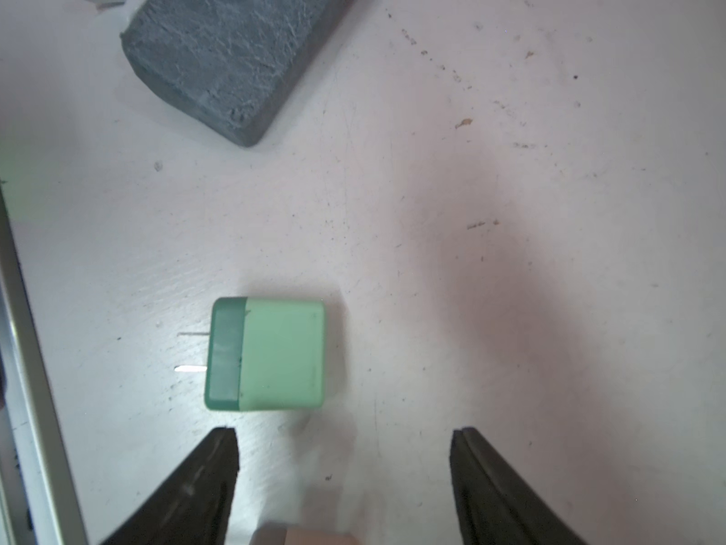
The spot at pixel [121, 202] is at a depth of 15 centimetres.
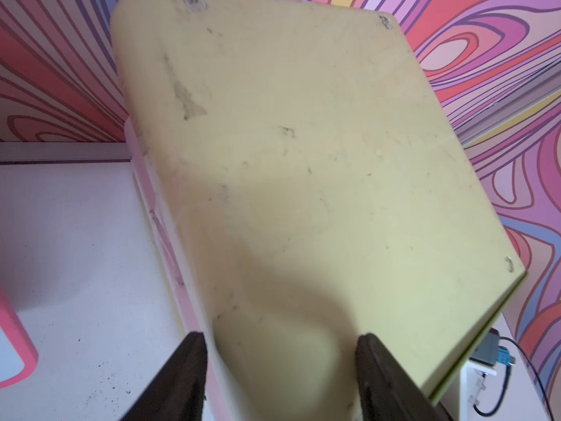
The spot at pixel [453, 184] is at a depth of 16 centimetres.
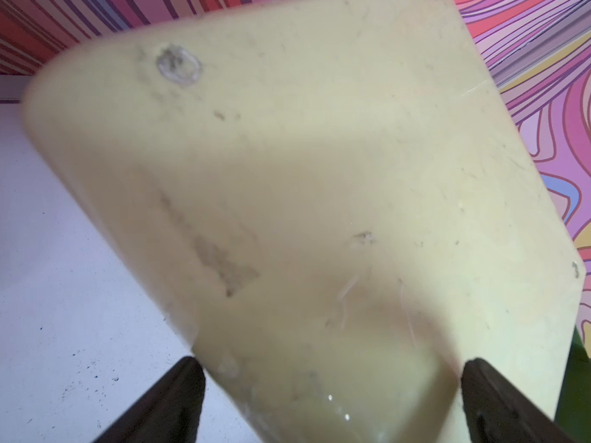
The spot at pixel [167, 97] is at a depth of 7 centimetres.
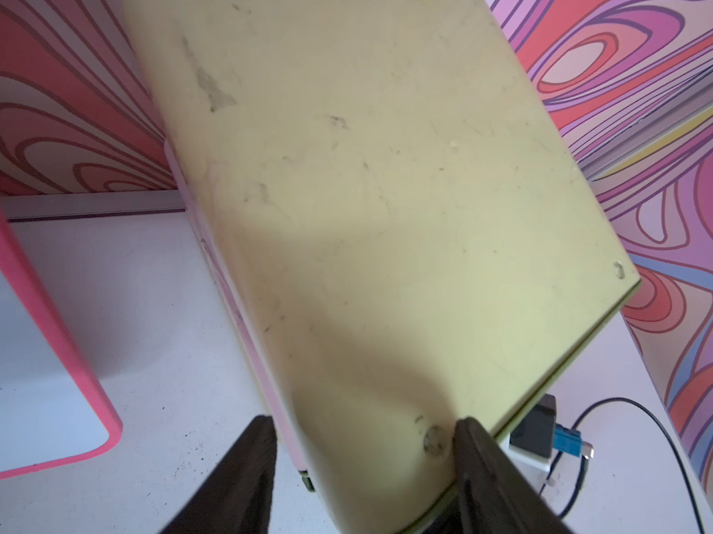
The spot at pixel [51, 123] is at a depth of 24 centimetres.
